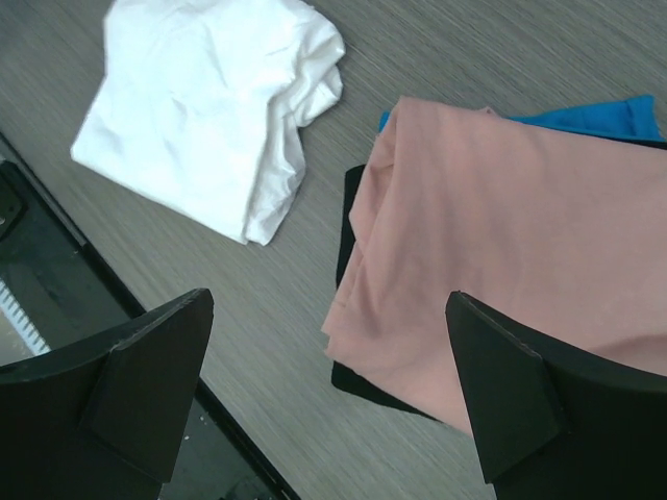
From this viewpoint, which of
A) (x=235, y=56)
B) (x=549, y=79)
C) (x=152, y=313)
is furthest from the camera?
(x=235, y=56)

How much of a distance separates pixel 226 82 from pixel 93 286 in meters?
0.26

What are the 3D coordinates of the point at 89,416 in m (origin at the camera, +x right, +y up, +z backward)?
(-0.046, -0.031, -0.076)

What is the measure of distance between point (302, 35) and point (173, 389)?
31.4 centimetres

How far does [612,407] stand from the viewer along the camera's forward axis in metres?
0.06

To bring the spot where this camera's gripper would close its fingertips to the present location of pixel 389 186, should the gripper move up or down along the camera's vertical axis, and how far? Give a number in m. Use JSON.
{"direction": "up", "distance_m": 0.063}

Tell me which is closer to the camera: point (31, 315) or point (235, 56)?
point (235, 56)

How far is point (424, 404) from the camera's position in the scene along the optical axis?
287 mm

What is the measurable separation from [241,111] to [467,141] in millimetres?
201

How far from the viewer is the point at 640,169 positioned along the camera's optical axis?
258 millimetres

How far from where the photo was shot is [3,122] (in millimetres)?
483

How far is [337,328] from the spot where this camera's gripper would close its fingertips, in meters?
0.15

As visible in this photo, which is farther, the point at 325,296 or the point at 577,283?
the point at 325,296

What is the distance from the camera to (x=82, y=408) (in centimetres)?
7.4

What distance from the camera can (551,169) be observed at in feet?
0.90

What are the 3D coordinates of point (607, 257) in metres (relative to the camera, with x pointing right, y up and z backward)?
(0.179, -0.005, -0.265)

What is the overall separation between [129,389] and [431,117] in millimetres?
260

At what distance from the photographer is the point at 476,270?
0.29m

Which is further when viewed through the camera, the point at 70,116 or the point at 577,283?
the point at 70,116

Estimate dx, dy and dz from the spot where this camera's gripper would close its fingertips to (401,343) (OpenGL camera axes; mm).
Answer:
(48, -46, -129)

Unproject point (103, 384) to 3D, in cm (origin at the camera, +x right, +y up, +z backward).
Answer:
(-4.6, -2.7, -8.0)

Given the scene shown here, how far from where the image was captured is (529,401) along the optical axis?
0.285 ft

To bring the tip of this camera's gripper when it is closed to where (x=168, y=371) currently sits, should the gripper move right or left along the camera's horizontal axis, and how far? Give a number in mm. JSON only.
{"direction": "left", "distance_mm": 43}

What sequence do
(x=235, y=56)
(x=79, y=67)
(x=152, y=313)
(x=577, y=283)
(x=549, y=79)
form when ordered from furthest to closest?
(x=79, y=67)
(x=235, y=56)
(x=549, y=79)
(x=577, y=283)
(x=152, y=313)

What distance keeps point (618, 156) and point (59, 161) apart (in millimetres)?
536

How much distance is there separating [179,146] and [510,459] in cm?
36.7

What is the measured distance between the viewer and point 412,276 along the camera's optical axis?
0.29 metres
